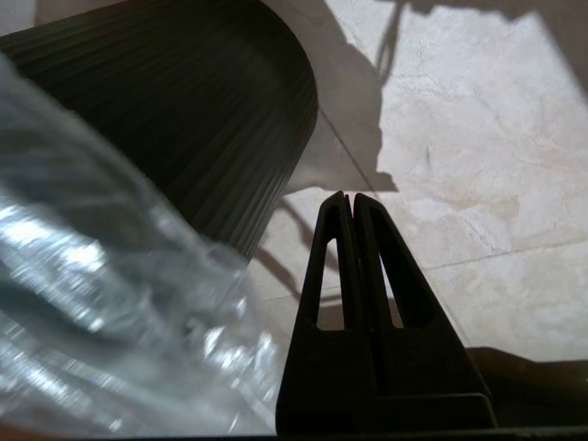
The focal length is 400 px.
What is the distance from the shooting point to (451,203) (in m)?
0.409

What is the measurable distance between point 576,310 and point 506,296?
0.260ft

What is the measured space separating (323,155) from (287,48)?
0.120 m

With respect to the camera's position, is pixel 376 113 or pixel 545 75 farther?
pixel 376 113

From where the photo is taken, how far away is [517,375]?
1.844 feet

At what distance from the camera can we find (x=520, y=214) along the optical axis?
1.276 feet

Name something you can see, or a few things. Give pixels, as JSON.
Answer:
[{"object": "bag", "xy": [54, 275]}]

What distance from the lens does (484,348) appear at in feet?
1.798

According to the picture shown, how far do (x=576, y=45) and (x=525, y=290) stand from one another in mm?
281

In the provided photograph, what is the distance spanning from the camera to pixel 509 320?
0.493 m

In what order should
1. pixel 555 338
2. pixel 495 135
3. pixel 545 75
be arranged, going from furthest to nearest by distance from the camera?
pixel 555 338, pixel 495 135, pixel 545 75

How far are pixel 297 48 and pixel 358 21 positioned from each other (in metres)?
0.060

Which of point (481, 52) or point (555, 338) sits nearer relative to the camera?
point (481, 52)

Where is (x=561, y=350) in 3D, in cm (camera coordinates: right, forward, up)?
(35.4, 49.7, -17.2)

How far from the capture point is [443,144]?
1.215 feet

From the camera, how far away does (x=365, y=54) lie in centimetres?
34.3

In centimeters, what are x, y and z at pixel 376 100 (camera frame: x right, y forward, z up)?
(7.7, 36.7, 11.2)

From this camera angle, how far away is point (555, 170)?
34.6 cm
